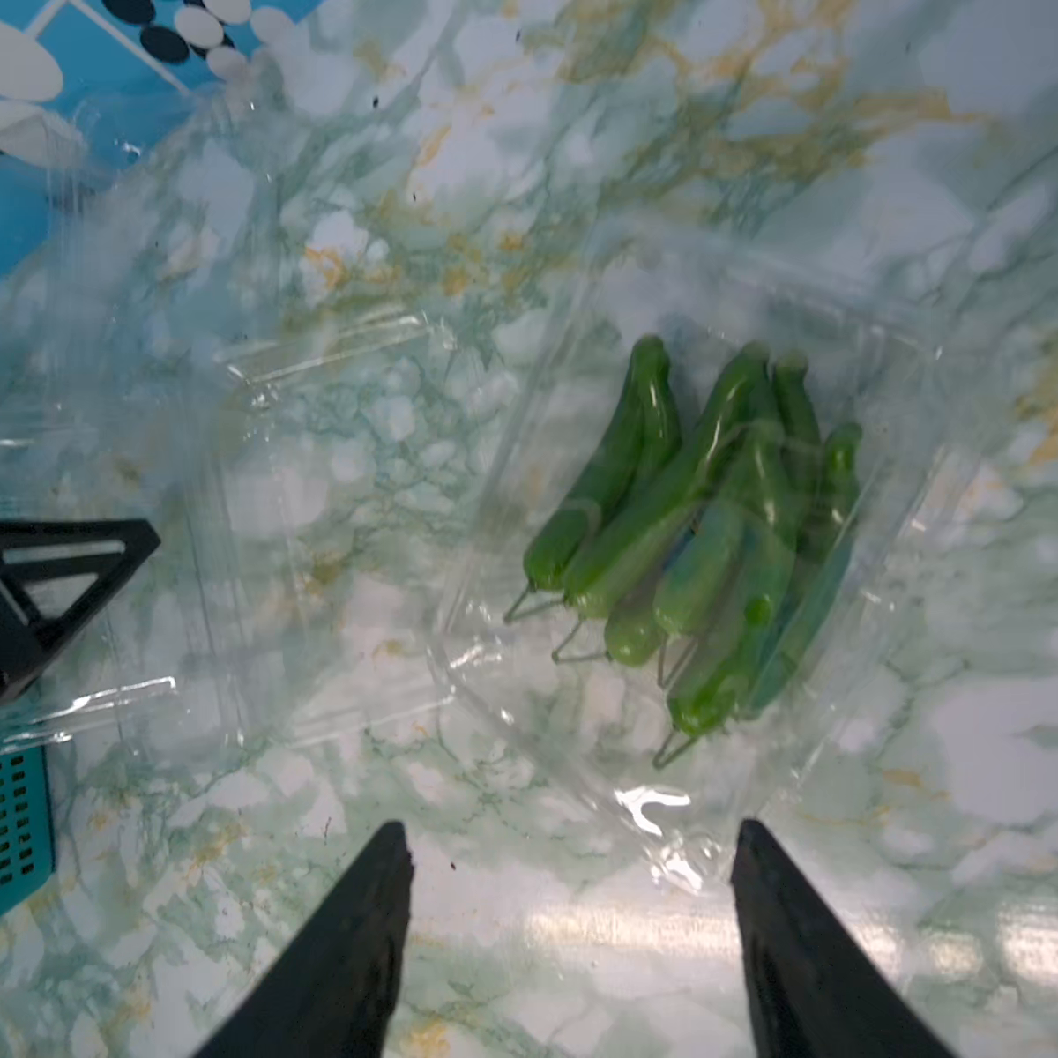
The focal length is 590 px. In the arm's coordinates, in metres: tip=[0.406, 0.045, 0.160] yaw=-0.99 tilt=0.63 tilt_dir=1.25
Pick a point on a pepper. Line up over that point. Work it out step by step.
Pepper: pixel (613, 563)
Where the gripper would land: (687, 693)
Offset right in the picture ~ -0.025 m
Offset up in the picture ~ 0.039 m
Picture right, in the arm's axes = (cos(yaw), sin(yaw)) = (cos(-0.99), sin(-0.99)) = (0.549, -0.836)
Picture up, in the arm's axes = (-sin(yaw), cos(yaw)) = (0.836, 0.549)
Move = offset right * picture right + offset up * picture up = -0.025 * (0.549, -0.836) + 0.039 * (0.836, 0.549) = (0.019, 0.042) m
New position = tip + move = (0.406, 0.045) + (0.019, 0.042) = (0.425, 0.087) m
Distance to move = sqrt(0.019**2 + 0.042**2) = 0.046 m
Lined up before moving (within 0.02 m)? 0.046 >= 0.02, so no
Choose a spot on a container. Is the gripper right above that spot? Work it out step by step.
Container: pixel (672, 284)
Where the gripper would land: (687, 693)
Offset right in the picture ~ -0.014 m
Offset up in the picture ~ 0.141 m
Picture right, in the arm's axes = (cos(yaw), sin(yaw)) = (cos(-0.99), sin(-0.99)) = (0.549, -0.836)
Picture up, in the arm's axes = (-sin(yaw), cos(yaw)) = (0.836, 0.549)
Move = offset right * picture right + offset up * picture up = -0.014 * (0.549, -0.836) + 0.141 * (0.836, 0.549) = (0.110, 0.089) m
New position = tip + move = (0.406, 0.045) + (0.110, 0.089) = (0.516, 0.134) m
Distance to move = sqrt(0.110**2 + 0.089**2) = 0.141 m
Lined up (within 0.02 m)? 0.141 >= 0.02, so no
